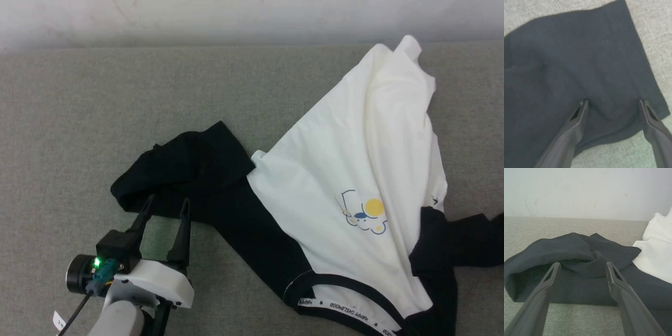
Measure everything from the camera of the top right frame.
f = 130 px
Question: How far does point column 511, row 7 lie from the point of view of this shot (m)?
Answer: Roughly 0.120 meters.

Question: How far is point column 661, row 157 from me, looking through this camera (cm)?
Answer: I'd say 5.8 centimeters.

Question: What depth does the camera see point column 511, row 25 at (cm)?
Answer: I'd say 12.0 centimeters.

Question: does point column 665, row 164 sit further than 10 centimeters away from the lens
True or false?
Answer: false

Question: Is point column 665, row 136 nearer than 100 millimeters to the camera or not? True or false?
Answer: true

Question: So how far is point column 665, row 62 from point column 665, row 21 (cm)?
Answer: My estimate is 4.1 centimeters.

